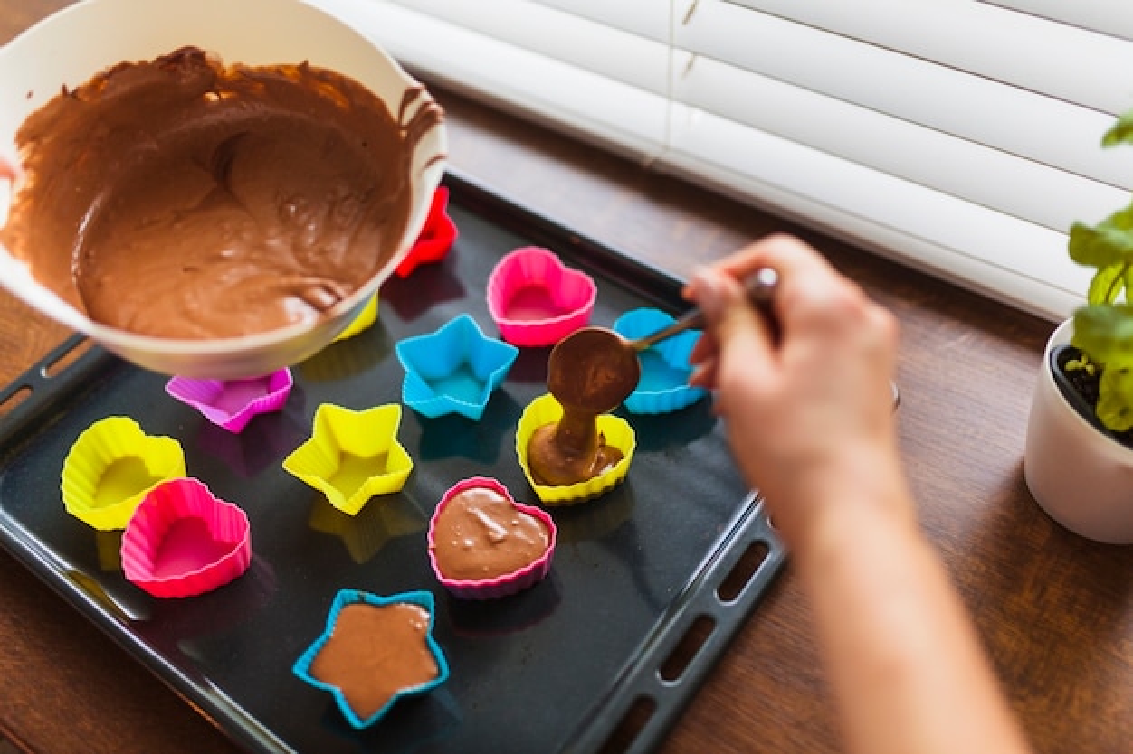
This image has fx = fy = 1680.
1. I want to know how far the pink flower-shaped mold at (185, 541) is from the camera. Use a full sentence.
Measured from the camera, the pink flower-shaped mold at (185, 541) is 0.810 metres away.
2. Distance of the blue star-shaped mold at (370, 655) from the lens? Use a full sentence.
In camera coordinates, the blue star-shaped mold at (370, 655) has a depth of 0.751 metres.
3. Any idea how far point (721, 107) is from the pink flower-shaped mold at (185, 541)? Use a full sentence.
Measured point to point, point (721, 107) and the pink flower-shaped mold at (185, 541) are 0.379 metres apart.
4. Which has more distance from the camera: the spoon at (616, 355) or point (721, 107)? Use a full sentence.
Of point (721, 107) and the spoon at (616, 355), the more distant from the viewpoint is point (721, 107).
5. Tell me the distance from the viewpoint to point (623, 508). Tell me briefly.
The camera depth at point (623, 508) is 0.808 metres.
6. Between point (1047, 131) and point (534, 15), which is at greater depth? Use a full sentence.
Between point (534, 15) and point (1047, 131), the one that lies farther from the camera is point (534, 15).
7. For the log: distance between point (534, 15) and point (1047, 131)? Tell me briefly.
Straight-line distance, point (534, 15) to point (1047, 131): 0.316 metres.
